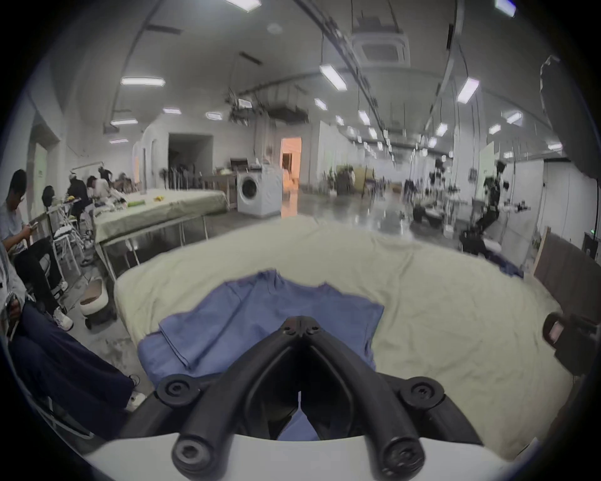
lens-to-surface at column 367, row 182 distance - 21 ft
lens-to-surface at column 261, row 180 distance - 8 ft
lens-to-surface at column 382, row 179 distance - 21 ft
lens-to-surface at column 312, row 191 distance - 23 ft
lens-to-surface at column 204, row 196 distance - 4 ft
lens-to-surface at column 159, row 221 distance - 3 ft
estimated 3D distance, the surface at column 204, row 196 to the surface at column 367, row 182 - 21 ft
